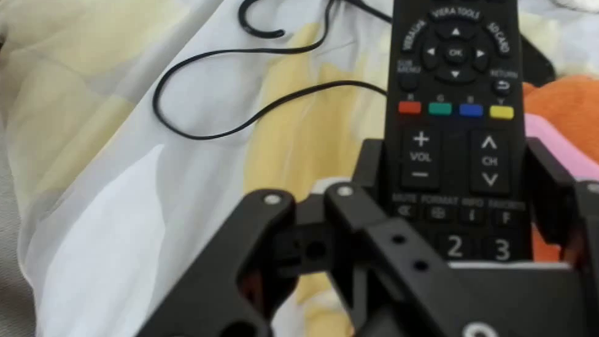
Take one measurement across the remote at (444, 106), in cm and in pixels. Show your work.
Real size ≈ 4.8 cm
Endpoints: (386, 108), (523, 104)
Size in pixels = √((523 - 386)² + (108 - 104)²) = 137 px
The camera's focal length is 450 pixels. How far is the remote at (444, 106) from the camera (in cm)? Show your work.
Depth = focal length × real size / size in pixels = 450 × 4.8 / 137 = 15.8 cm
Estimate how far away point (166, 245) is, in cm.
33.0
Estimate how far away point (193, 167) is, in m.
0.361
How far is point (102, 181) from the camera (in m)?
0.349
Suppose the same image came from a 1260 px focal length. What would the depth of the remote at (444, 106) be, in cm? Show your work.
Depth = focal length × real size / size in pixels = 1260 × 4.8 / 137 = 44.1 cm
